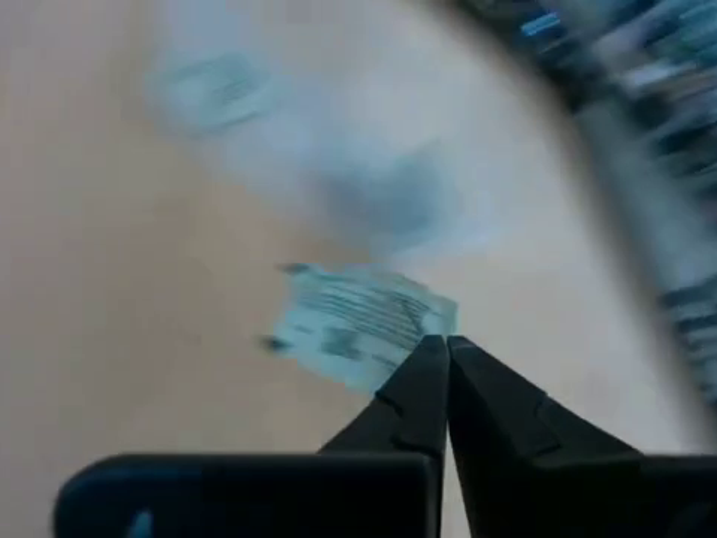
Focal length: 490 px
Give me the range from the camera to the spot at (185, 368). Answer in cm.
13.5 centimeters
Distance of the pale green-and-white paper packet at (362, 325) from the lens? Answer in cm.
17.9 centimeters
closer one? the spot at (492, 192) / the spot at (519, 414)
the spot at (519, 414)
Find which of the spot at (451, 371) and the spot at (6, 404) lies farther from the camera.
the spot at (6, 404)
What distance separates the spot at (451, 371) from the pale green-and-white paper packet at (362, 325)? Answer in cm.
9.4 centimeters
